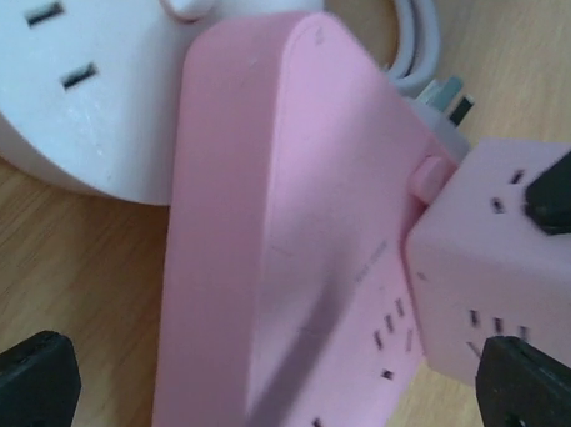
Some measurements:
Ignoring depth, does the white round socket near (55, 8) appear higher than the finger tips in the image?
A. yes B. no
A
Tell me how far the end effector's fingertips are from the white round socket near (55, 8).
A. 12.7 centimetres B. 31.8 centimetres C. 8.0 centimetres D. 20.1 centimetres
C
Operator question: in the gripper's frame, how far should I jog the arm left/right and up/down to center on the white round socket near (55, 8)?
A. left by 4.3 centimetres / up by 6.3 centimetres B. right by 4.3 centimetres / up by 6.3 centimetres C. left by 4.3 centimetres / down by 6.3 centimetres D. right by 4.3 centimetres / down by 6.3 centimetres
A
